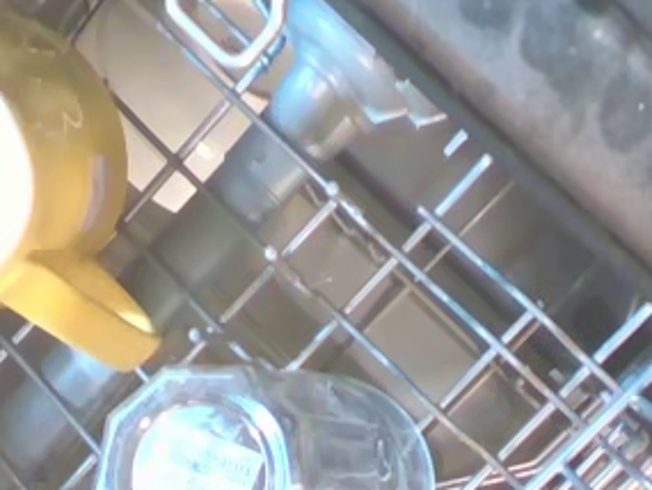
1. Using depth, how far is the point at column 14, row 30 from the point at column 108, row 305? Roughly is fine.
10 cm or so.
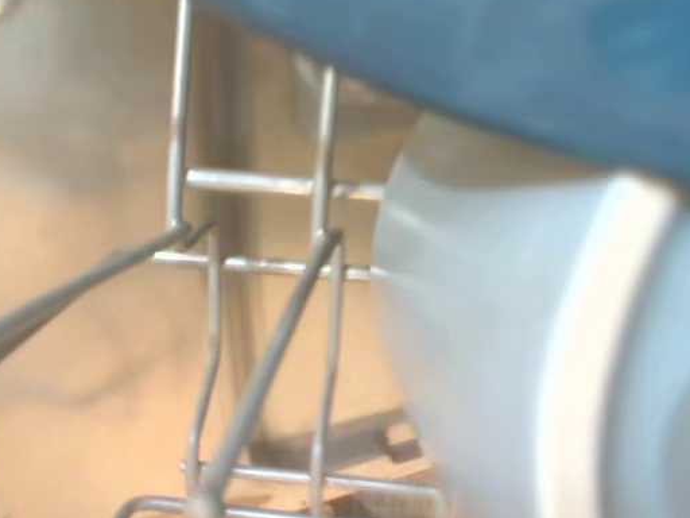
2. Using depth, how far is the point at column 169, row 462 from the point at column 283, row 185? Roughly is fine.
14 cm or so.
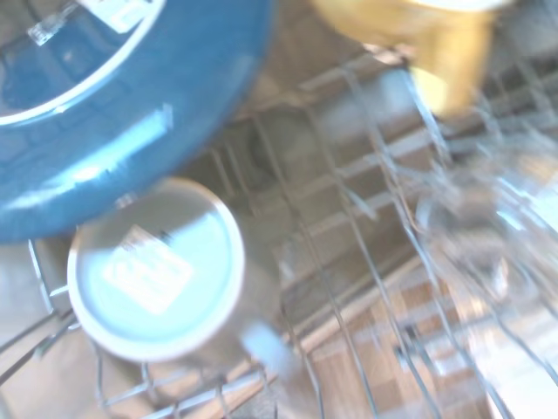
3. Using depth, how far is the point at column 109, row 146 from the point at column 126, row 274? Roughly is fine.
6 cm or so.
